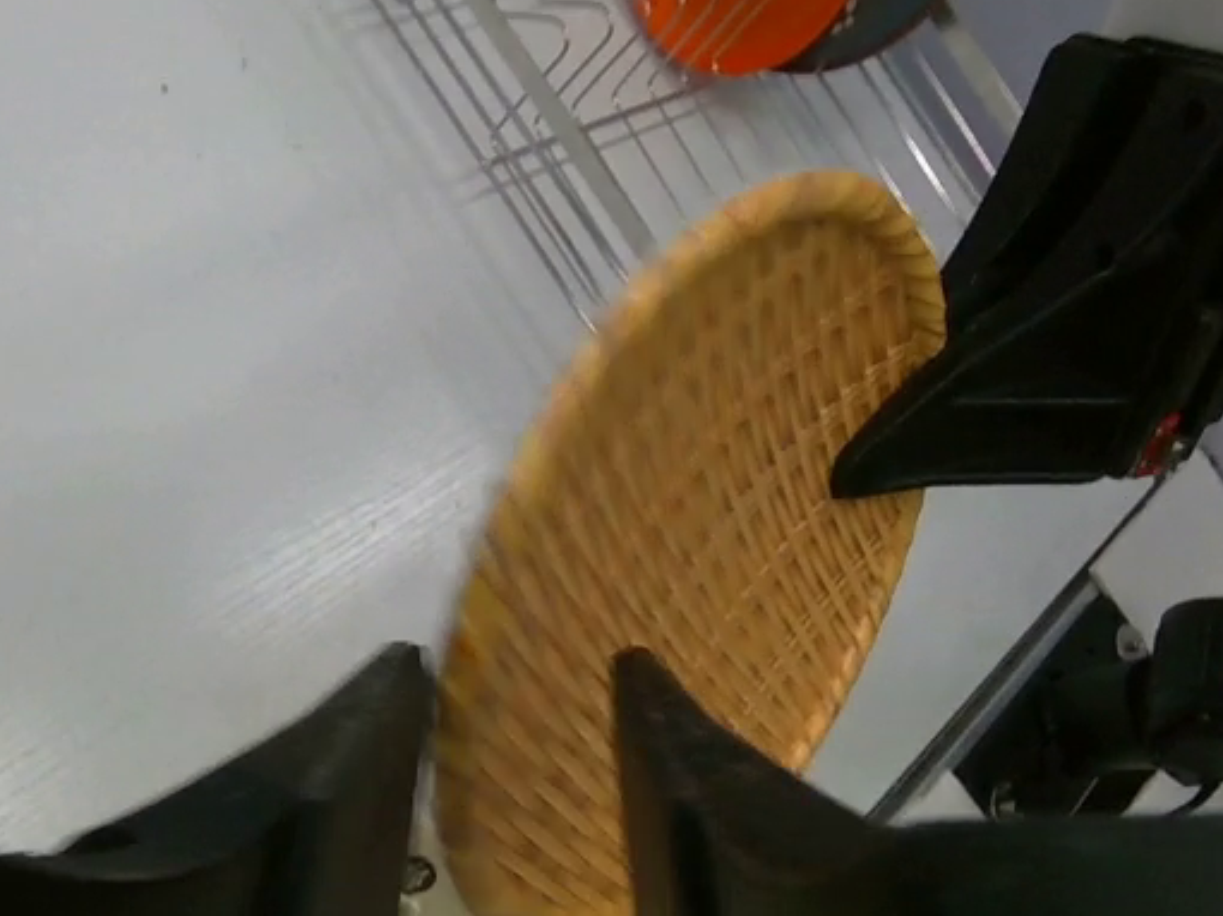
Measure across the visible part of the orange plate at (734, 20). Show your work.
Physical size ≈ 12.0 cm
Opposite edges: (639, 19), (833, 19)
Apparent size = 833 - 639 = 194 px
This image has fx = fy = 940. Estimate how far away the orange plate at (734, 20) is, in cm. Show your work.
Distance = focal length · physical size / apparent size = 940 · 12.0 / 194 = 58.1 cm
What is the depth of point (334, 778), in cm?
8.9
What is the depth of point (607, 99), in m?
0.560
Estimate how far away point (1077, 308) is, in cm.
22.7
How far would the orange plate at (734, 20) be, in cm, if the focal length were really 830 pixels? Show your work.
Distance = focal length · physical size / apparent size = 830 · 12.0 / 194 = 51.3 cm
